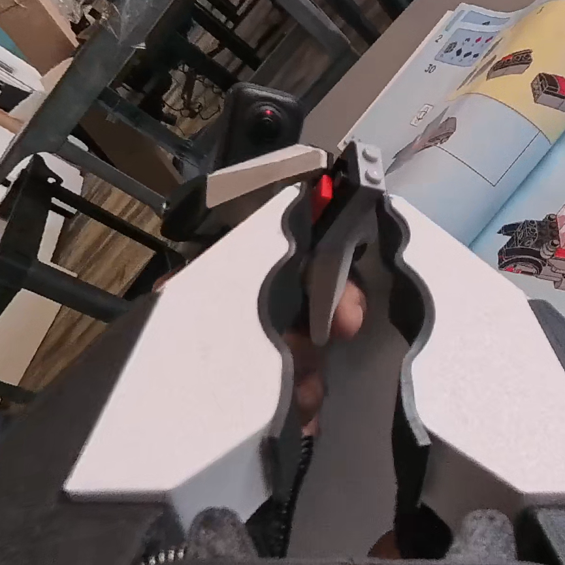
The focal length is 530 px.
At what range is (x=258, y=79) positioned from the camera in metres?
2.314

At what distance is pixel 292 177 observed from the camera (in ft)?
0.509

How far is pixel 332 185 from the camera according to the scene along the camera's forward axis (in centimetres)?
14.5

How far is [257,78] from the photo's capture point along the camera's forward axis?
90.95 inches

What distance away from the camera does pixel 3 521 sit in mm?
68

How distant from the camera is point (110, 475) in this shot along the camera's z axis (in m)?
0.071

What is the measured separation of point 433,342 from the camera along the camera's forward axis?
0.084 m

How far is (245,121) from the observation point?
0.949ft

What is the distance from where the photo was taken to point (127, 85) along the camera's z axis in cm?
261.5
